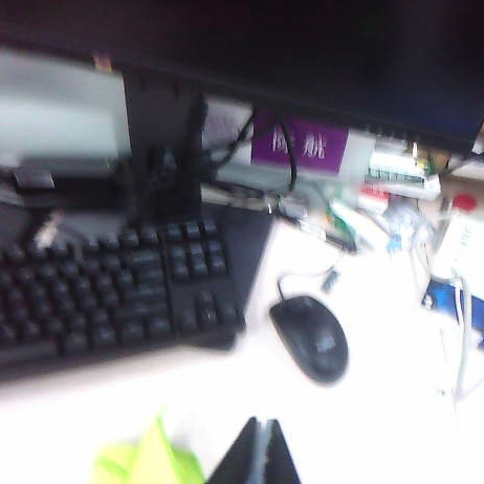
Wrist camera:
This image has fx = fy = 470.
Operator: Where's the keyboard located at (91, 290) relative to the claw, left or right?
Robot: left
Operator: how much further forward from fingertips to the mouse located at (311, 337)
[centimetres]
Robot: ~30.6 centimetres
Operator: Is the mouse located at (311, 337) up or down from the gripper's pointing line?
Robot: down
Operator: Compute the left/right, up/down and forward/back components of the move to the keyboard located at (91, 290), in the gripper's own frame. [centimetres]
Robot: left: 20.6 centimetres; down: 19.5 centimetres; forward: 31.4 centimetres
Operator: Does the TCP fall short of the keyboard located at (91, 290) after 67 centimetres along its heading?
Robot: no
